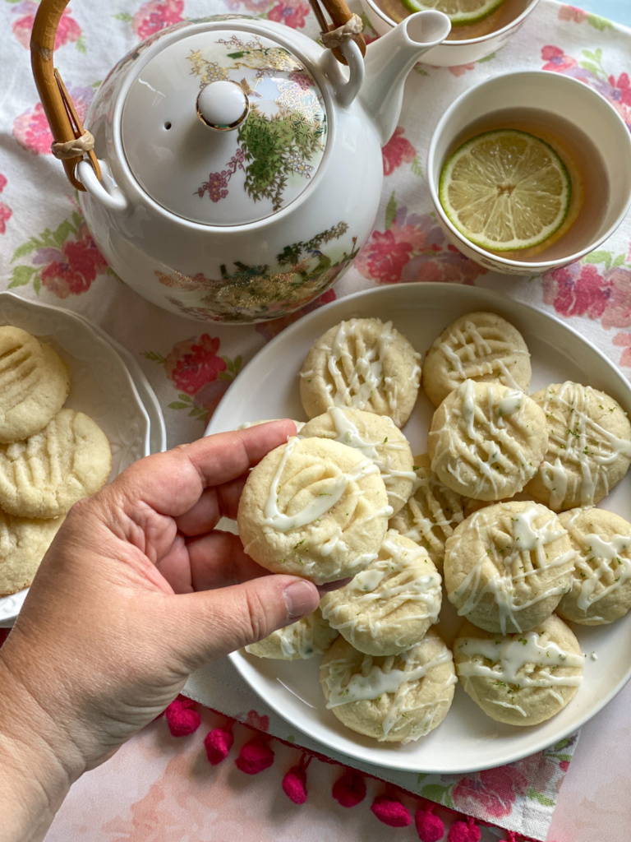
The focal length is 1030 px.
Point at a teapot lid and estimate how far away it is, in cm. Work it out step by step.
Position in the image: (223, 128)
Endpoints: (121, 128), (326, 125)
Apparent size = √((326 − 121)² + (128 − 125)²) = 205 px
True size ≈ 7.5 cm
Depth = focal length × true size / apparent size = 1030 × 7.5 / 205 = 37.7 cm
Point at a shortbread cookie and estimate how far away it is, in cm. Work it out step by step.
Position in the image: (313, 510)
Endpoints: (239, 513), (390, 507)
Apparent size = √((390 − 239)² + (513 − 507)²) = 151 px
True size ≈ 5.7 cm
Depth = focal length × true size / apparent size = 1030 × 5.7 / 151 = 38.9 cm
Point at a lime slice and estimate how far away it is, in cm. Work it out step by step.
Position in the image: (505, 189)
Endpoints: (440, 182), (569, 196)
Apparent size = √((569 − 440)² + (196 − 182)²) = 130 px
True size ≈ 6.0 cm
Depth = focal length × true size / apparent size = 1030 × 6.0 / 130 = 47.5 cm
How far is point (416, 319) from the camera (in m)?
0.494
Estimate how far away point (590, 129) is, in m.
0.466
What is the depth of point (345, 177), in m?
0.396
